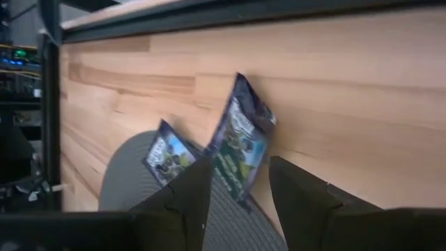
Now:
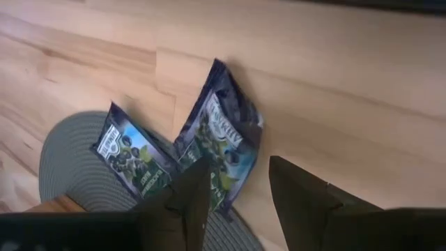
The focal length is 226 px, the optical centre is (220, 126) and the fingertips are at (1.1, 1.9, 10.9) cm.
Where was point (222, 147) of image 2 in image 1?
[240, 138]
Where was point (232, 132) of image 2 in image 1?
[247, 123]
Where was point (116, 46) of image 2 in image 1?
[168, 78]
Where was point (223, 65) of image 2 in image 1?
[242, 76]
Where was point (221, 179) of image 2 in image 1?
[240, 169]
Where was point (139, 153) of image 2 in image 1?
[178, 159]
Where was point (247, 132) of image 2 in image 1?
[259, 123]
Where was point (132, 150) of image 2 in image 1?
[174, 157]
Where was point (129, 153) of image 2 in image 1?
[171, 160]
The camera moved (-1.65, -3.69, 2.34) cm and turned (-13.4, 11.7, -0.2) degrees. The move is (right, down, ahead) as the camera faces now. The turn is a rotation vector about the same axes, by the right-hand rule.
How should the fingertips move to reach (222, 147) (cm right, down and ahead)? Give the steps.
Match in image 1: (240, 138)
Lens distortion: small
Corrected for the turn = (240, 138) rotated by (13.4, -11.7, 0.2) degrees = (193, 84)
Shift in y = 84 − 147 = -63 px
Pixels from centre = 84 − 126 = -42 px
Depth = (focal length × move down − pixels from centre × move ahead) / shift = (226 × (-3.69) − (-42) × 2.34) / (-63) = (-833.94 − (-98.28)) / (-63) = -735.66 / (-63) = 11.7 cm
Right of the camera = (x − centre x) × depth / focal length = (222 − 220) × 11.7 / 226 = 0.1 cm
Down from the camera = (y − centre y) × depth / focal length = (147 − 126) × 11.7 / 226 = 1.1 cm
From the fingertips = (right, down, depth) − fingertips = (0.1, 1.1, 11.7) − (1.1, 1.9, 10.9) = (-1.0, -0.8, 0.8) cm
Between the fingers? maybe
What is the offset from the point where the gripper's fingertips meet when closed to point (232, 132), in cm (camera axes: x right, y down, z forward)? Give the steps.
Match in image 1: (247, 123)
Lens distortion: small
Corrected for the turn = (247, 123) rotated by (13.4, -11.7, 0.2) degrees = (201, 69)
Shift in y = 69 − 132 = -63 px
Pixels from centre = 69 − 126 = -57 px
Depth = (focal length × move down − pixels from centre × move ahead) / shift = (226 × (-3.69) − (-57) × 2.34) / (-63) = (-833.94 − (-133.38)) / (-63) = -700.56 / (-63) = 11.1 cm
Right of the camera = (x − centre x) × depth / focal length = (232 − 220) × 11.1 / 226 = 0.6 cm
Down from the camera = (y − centre y) × depth / focal length = (132 − 126) × 11.1 / 226 = 0.3 cm
From the fingertips = (right, down, depth) − fingertips = (0.6, 0.3, 11.1) − (1.1, 1.9, 10.9) = (-0.5, -1.6, 0.2) cm
Between the fingers? maybe
